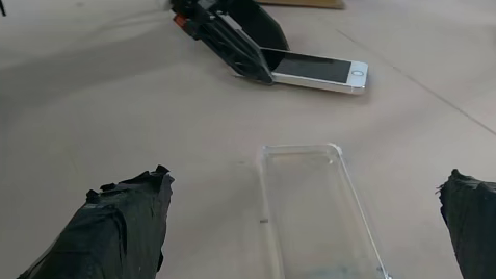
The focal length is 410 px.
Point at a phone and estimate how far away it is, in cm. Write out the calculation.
Position in the image: (327, 74)
Endpoints: (268, 65), (365, 79)
Apparent size = sqrt((365 - 268)**2 + (79 - 65)**2) = 98 px
Real size ~ 8.3 cm
Distance = focal length * real size / apparent size = 410 * 8.3 / 98 = 34.7 cm
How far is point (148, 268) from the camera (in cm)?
8.4
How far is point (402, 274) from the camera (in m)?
0.220
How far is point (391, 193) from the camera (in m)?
0.265
